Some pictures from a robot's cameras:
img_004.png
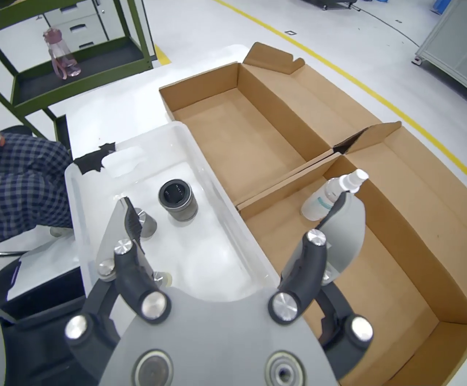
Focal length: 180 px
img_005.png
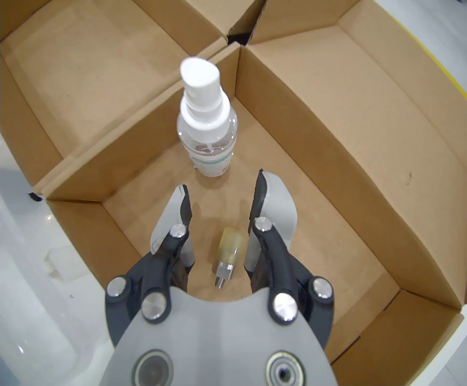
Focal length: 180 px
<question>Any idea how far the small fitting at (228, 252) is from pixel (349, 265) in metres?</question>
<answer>0.14</answer>
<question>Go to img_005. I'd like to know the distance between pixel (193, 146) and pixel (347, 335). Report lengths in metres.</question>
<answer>0.26</answer>
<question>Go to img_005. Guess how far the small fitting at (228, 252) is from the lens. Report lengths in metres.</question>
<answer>0.17</answer>
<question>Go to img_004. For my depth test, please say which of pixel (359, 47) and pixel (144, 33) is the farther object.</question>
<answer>pixel (359, 47)</answer>
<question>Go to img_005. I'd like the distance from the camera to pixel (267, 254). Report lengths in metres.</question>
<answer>0.08</answer>
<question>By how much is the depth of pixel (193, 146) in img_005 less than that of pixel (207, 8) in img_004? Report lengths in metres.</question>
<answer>2.24</answer>
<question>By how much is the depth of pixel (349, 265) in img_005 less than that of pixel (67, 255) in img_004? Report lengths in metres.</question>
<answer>0.32</answer>
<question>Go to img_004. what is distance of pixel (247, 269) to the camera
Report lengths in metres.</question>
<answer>0.28</answer>
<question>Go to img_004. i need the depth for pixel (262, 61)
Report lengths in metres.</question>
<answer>0.45</answer>
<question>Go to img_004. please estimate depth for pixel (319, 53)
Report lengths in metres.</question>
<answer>1.77</answer>
